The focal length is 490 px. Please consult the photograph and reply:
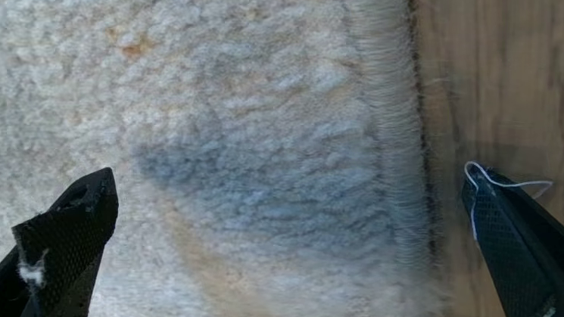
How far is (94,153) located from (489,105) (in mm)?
106

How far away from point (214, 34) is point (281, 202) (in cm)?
5.3

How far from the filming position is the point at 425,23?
0.106m

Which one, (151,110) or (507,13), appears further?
(151,110)

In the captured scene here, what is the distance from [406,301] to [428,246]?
0.030 metres

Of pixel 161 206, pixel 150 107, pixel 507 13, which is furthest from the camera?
pixel 161 206

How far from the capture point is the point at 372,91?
0.117 metres

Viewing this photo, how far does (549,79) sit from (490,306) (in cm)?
8.5

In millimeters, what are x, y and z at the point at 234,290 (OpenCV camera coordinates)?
(-18, 49, 176)

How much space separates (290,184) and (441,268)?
0.057 metres

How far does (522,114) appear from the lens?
118 millimetres

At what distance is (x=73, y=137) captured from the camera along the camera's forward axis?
13.8cm

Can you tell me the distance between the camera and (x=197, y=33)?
0.111 metres

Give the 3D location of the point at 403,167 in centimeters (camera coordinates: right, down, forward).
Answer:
(3.2, 0.3, 13.2)

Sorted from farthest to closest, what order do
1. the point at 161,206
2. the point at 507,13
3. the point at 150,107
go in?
the point at 161,206
the point at 150,107
the point at 507,13

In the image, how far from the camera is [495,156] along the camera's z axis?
0.419 ft

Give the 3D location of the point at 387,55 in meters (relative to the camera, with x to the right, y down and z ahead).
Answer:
(0.023, -0.022, 0.111)

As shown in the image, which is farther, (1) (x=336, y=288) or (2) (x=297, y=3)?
(1) (x=336, y=288)

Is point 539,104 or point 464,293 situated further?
point 464,293

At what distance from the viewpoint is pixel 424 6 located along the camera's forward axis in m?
0.103

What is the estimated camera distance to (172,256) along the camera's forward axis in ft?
0.550

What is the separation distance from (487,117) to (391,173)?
27 millimetres

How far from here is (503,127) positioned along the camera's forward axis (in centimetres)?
12.1
